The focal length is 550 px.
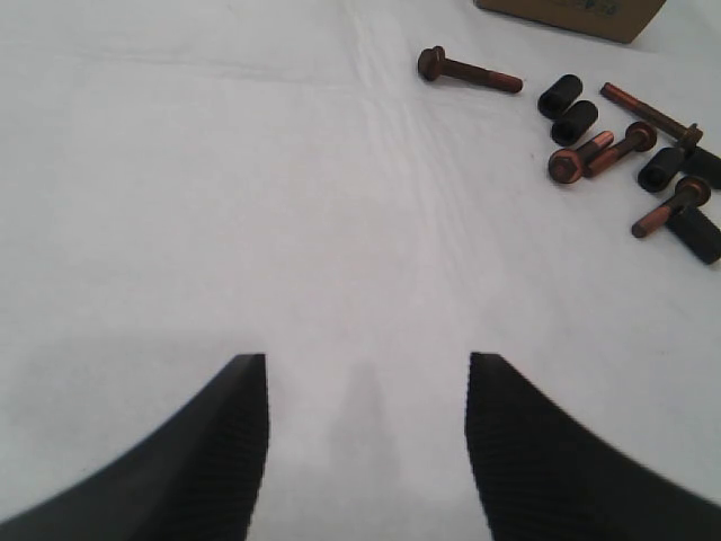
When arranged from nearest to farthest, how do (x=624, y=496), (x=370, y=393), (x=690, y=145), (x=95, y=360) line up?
(x=624, y=496)
(x=95, y=360)
(x=370, y=393)
(x=690, y=145)

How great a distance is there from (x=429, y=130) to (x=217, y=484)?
0.845 feet

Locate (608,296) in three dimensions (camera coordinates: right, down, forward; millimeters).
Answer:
(125, 26, 283)

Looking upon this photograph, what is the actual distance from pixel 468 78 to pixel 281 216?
170mm

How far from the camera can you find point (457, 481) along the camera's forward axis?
7.92 inches

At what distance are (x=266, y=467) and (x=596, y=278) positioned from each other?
0.634ft

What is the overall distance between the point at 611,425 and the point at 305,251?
0.149 metres

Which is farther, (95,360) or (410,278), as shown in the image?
(410,278)

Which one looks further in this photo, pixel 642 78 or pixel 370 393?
pixel 642 78

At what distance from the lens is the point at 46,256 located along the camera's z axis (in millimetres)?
201

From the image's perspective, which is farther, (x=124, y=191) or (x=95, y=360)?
(x=124, y=191)

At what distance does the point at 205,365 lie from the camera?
0.196m

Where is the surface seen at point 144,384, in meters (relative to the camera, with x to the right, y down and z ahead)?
(-0.072, 0.046, 0.186)

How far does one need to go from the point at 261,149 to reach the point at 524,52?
0.232 metres

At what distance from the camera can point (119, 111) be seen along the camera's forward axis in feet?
0.819

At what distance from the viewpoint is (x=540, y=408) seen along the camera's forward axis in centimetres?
9.1

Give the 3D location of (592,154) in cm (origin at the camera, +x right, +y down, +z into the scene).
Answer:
(13.8, -5.5, 33.6)

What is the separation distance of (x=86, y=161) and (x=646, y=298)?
27.5 centimetres

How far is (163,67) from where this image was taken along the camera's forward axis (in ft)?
0.899

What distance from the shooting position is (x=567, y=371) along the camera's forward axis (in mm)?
247

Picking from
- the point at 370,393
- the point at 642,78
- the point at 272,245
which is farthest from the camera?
the point at 642,78

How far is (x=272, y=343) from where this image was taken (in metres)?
0.208

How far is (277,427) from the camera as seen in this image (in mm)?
192
